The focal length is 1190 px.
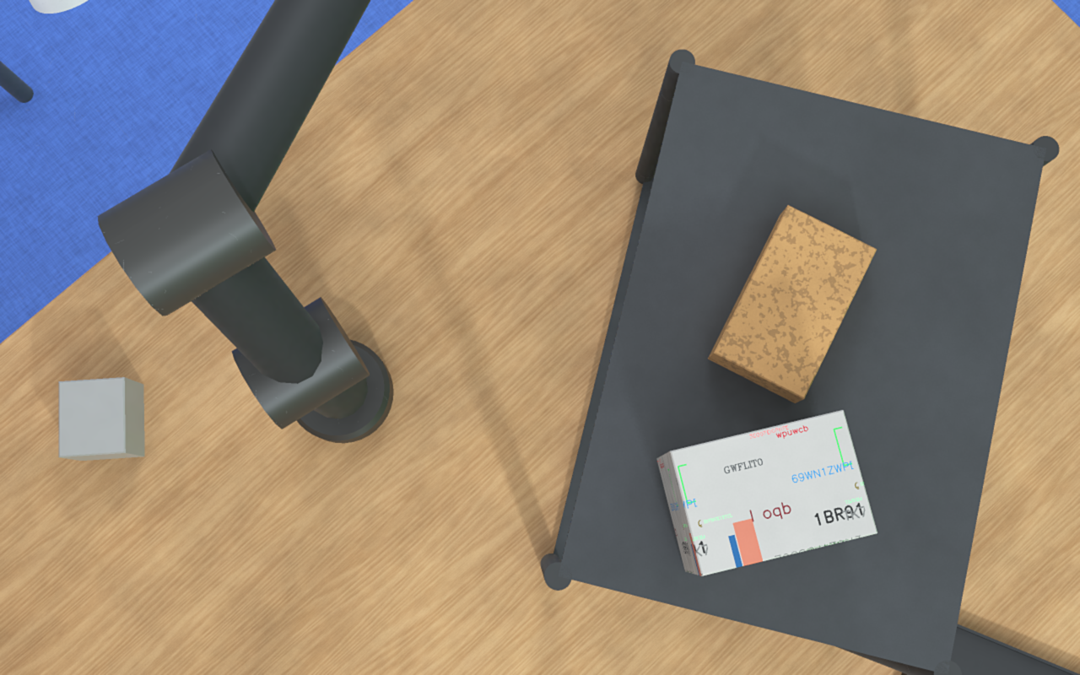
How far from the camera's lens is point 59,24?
6.072 feet

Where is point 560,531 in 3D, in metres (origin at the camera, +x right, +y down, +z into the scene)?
(0.017, 0.159, 0.974)

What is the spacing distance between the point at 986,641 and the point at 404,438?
1.655 ft

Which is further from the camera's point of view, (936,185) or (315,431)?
(315,431)

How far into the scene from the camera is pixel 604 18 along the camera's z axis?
41.41 inches

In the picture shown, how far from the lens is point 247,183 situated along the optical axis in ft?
2.126

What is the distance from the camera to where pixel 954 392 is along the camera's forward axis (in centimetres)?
74.6

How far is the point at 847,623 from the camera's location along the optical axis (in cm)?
72.3

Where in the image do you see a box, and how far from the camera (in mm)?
[792, 305], 727 mm

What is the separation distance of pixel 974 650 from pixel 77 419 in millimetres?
745

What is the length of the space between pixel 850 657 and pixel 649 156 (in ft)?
1.439

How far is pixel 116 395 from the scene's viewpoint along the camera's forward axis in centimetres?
94.5

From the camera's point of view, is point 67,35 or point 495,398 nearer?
point 495,398

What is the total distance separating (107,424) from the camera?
0.941 m

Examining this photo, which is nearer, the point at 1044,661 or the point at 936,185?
the point at 936,185

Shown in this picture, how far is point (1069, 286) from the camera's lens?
1017 mm

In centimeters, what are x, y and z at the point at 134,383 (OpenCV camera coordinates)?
(-33.2, 3.8, 97.2)

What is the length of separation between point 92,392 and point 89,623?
0.190m
